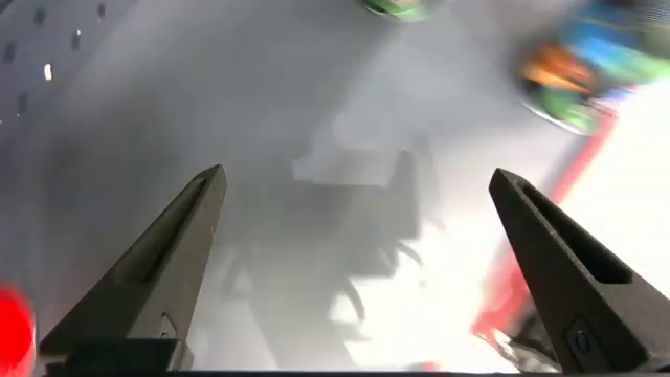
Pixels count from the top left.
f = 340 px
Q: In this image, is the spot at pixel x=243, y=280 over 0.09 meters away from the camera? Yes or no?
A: yes
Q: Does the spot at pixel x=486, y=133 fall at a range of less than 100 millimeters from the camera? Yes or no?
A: no
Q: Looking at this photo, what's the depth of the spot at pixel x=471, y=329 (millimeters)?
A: 193 millimeters
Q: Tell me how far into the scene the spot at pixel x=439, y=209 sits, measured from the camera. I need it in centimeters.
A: 20.6 centimeters
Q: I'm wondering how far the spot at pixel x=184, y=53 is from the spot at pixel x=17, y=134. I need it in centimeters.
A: 12.1 centimeters
